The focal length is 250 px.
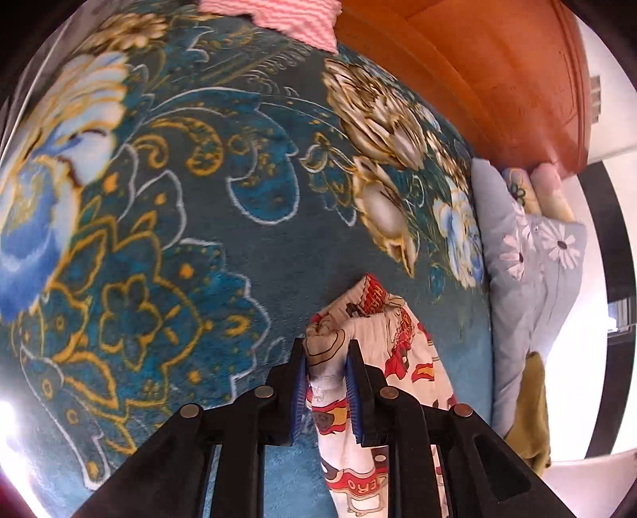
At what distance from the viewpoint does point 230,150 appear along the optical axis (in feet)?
0.460

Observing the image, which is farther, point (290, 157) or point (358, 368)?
point (290, 157)

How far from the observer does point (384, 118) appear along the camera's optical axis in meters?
0.272

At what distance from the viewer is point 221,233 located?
0.429ft

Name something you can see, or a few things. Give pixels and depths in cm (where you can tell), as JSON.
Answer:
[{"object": "teal floral blanket", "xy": [159, 238], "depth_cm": 10.7}, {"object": "pink striped cloth", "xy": [278, 15]}, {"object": "orange wooden headboard", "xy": [497, 80]}]

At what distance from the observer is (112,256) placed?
90 millimetres

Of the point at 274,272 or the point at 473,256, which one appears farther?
the point at 473,256

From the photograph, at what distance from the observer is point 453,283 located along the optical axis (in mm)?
302

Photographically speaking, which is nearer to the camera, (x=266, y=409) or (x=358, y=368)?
(x=266, y=409)

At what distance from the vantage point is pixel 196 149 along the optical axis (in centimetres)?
12.4

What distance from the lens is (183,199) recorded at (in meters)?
0.118

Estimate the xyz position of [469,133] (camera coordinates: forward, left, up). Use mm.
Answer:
(547, -449, 447)

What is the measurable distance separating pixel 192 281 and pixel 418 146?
0.359m

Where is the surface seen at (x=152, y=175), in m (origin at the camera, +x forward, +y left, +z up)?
(0.106, 0.096, 0.060)

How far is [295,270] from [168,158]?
110mm

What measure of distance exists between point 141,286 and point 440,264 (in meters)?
0.306

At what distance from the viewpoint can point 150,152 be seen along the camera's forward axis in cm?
10.5

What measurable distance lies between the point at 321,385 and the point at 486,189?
485 mm
